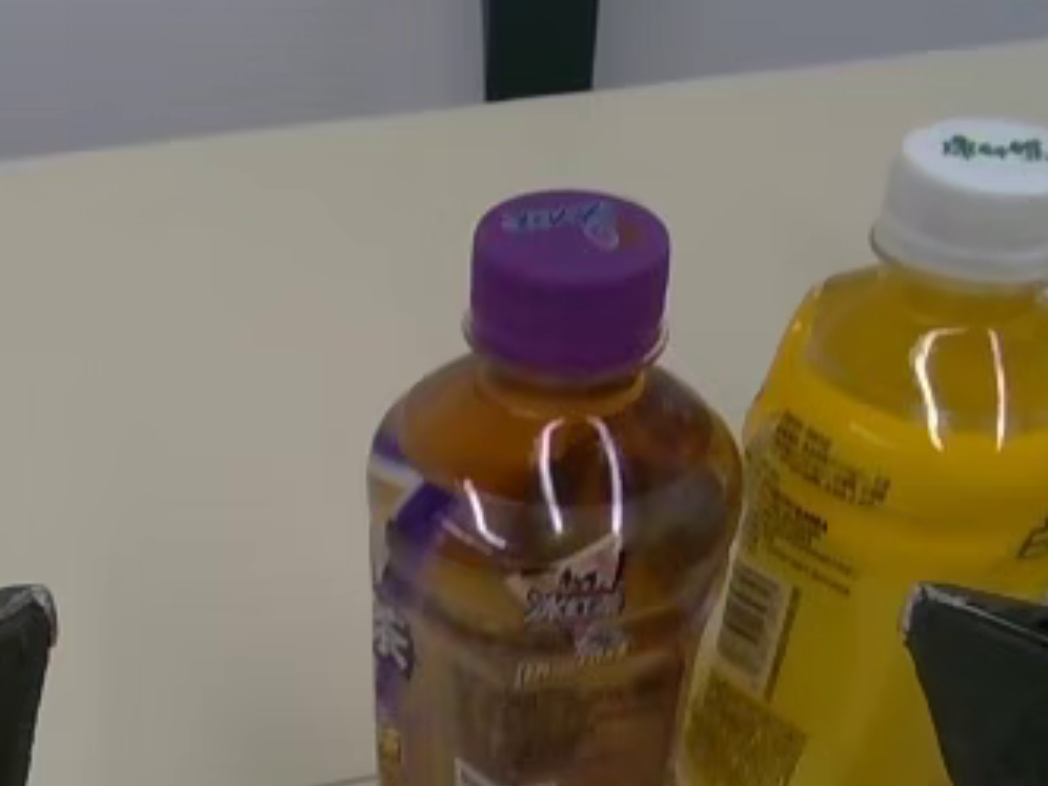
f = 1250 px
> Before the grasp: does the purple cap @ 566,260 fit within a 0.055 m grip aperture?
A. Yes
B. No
A. Yes
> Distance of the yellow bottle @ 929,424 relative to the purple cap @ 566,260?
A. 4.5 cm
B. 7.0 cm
B. 7.0 cm
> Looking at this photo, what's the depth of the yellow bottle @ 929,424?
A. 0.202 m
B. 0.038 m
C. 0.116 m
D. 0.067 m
A. 0.202 m
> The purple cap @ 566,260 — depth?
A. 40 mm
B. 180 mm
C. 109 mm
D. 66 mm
B. 180 mm
